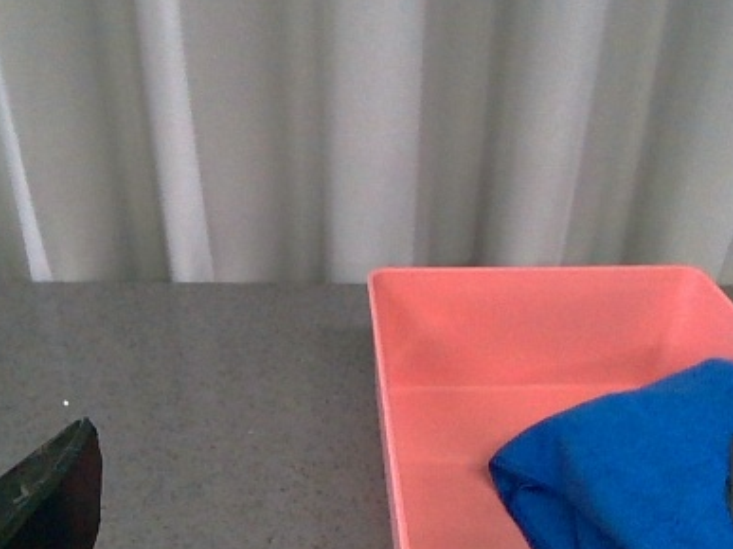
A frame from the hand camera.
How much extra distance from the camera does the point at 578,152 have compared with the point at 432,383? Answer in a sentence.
Measured from the camera, the point at 578,152 sits behind the point at 432,383 by 89 mm.
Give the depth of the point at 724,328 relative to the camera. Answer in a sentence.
From where the picture was taken, the point at 724,328 is about 524 mm away.
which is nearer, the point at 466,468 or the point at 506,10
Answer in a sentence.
In this photo, of the point at 466,468 and the point at 506,10, the one closer to the camera is the point at 466,468.
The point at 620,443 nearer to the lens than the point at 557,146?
yes
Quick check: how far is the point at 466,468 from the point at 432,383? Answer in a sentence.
The point at 466,468 and the point at 432,383 sit about 91 mm from each other.
